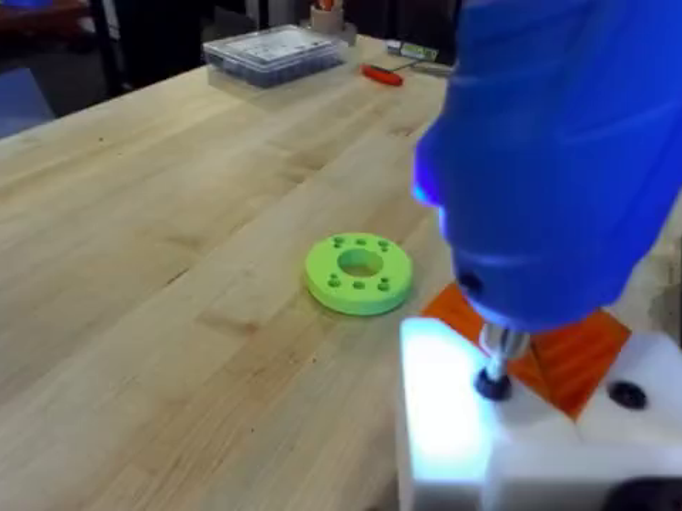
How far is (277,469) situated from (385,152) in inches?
16.74

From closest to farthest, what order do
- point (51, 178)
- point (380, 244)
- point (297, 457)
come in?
point (297, 457) < point (380, 244) < point (51, 178)

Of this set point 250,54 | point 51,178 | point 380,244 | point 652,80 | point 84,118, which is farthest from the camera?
point 250,54

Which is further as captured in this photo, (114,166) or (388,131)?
(388,131)

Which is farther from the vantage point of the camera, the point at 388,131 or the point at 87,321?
the point at 388,131

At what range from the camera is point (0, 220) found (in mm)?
476

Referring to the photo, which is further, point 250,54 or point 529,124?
point 250,54

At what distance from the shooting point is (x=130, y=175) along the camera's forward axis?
1.807 ft

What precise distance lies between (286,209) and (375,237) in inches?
4.39

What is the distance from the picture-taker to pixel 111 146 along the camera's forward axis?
0.595 meters

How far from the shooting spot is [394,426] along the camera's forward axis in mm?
325

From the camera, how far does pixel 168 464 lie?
0.986 ft

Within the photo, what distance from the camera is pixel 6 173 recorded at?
53.9 centimetres

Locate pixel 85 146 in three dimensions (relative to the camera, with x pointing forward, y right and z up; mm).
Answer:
(592, -279, 119)

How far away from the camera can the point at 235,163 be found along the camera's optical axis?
584mm

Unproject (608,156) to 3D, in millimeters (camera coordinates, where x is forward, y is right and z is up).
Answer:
(82, 44, 16)

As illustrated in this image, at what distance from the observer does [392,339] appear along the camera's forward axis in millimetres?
384

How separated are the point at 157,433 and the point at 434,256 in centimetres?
27.1

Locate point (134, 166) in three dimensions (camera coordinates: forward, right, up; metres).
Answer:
(0.564, -0.217, 0.094)

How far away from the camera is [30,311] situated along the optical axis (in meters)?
0.390

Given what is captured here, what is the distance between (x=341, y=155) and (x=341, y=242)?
20.2 cm

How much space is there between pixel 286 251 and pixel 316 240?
0.032 metres

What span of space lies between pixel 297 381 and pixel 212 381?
0.056m
